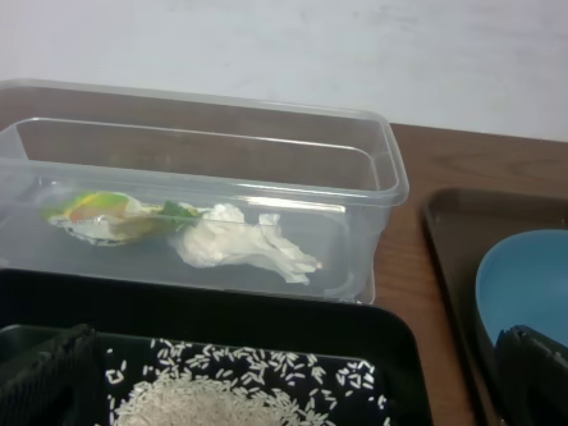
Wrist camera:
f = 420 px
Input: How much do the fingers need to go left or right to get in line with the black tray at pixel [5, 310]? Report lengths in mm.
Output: Left: 181 mm
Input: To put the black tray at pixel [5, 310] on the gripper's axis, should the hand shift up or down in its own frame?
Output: Down
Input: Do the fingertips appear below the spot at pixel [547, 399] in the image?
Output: No
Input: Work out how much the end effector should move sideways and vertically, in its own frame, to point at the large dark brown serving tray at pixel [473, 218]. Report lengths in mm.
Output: Right: 169 mm, then down: 120 mm
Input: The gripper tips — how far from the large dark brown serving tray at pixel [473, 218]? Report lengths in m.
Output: ~0.353 m
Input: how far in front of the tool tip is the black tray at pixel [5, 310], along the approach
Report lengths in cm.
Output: ~12.7 cm
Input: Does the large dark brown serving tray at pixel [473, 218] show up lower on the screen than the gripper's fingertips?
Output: No
